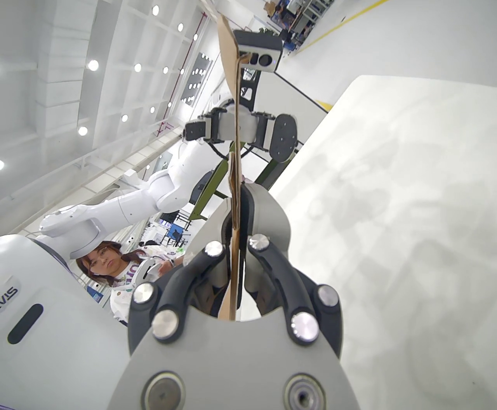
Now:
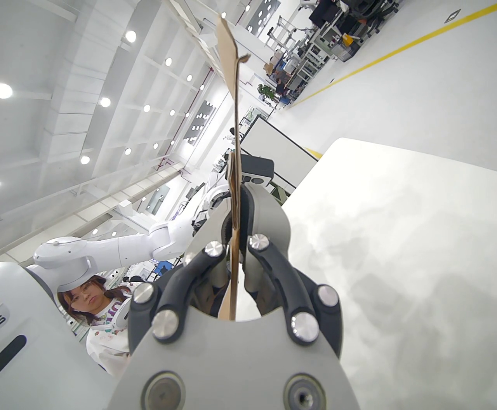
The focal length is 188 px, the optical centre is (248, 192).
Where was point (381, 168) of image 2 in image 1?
[413, 103]
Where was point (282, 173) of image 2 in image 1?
hidden
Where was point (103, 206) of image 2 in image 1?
[109, 177]
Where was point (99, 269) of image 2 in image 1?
[108, 230]
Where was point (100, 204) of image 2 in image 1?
[106, 175]
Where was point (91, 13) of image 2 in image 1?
out of view
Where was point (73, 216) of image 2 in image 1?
[81, 188]
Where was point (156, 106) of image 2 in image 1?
[148, 64]
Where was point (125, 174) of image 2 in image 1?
[126, 142]
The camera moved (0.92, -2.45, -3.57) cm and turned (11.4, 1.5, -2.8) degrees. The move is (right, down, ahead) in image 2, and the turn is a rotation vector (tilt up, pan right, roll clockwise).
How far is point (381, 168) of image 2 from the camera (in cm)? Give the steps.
In image 1: (413, 103)
Lens distortion: too large to triangulate
Depth ~ 35.0 cm
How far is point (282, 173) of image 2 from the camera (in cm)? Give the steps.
In image 1: hidden, so can't triangulate
Depth ~ 155.1 cm
